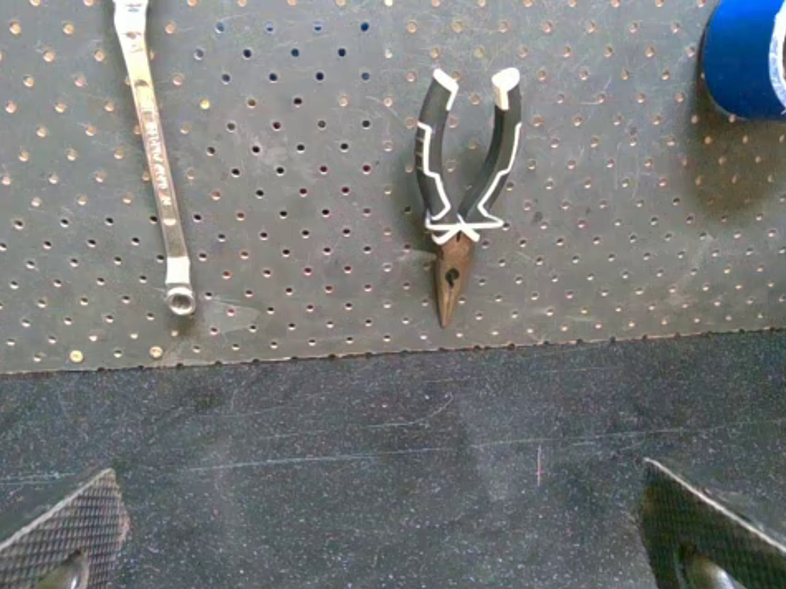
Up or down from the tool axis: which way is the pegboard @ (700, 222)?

Down.

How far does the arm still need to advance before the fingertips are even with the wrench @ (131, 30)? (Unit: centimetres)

21.7 cm.

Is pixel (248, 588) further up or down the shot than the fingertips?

Down.

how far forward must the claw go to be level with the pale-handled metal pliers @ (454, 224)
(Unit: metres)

0.235 m.

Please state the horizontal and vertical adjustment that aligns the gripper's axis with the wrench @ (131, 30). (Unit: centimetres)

Left by 13.1 cm, up by 7.6 cm.

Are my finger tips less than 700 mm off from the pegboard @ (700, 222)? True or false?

True.

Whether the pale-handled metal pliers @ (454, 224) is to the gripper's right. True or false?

True.

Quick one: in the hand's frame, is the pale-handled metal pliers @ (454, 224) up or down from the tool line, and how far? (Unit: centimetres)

Down by 2.7 cm.

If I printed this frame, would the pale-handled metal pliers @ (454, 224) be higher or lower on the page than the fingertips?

Higher.

